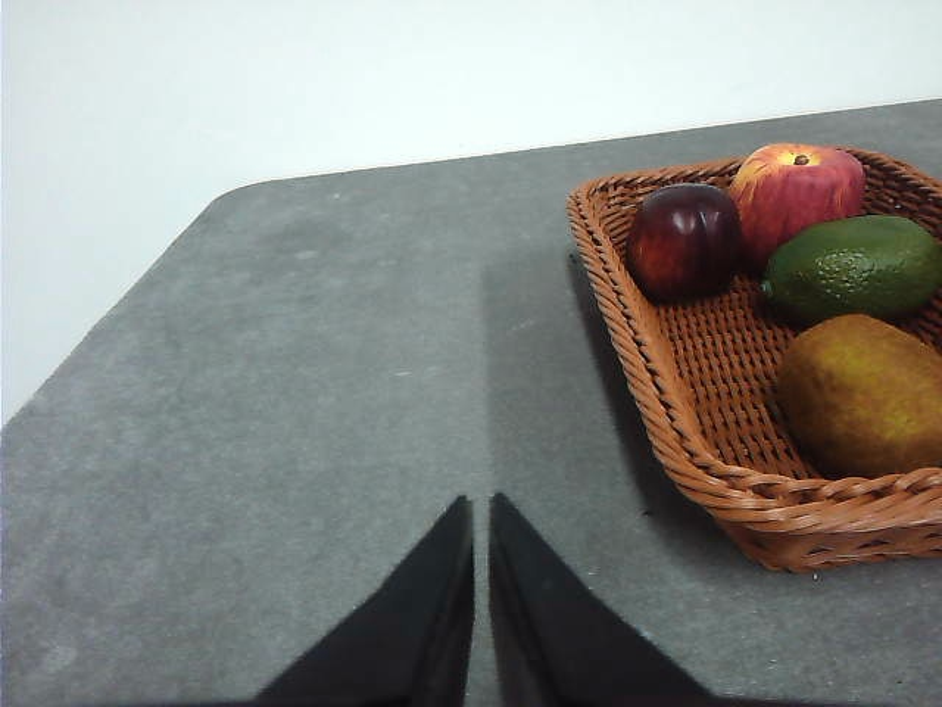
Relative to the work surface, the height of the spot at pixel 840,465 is 2.3 cm.
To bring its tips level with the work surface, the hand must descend 11.7 cm.
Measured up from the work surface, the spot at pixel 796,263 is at 5.1 cm.
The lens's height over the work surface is 20.9 cm.
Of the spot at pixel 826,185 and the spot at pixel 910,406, the spot at pixel 910,406 is lower.
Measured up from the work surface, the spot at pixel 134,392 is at 0.0 cm.
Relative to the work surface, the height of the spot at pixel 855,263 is 5.5 cm.
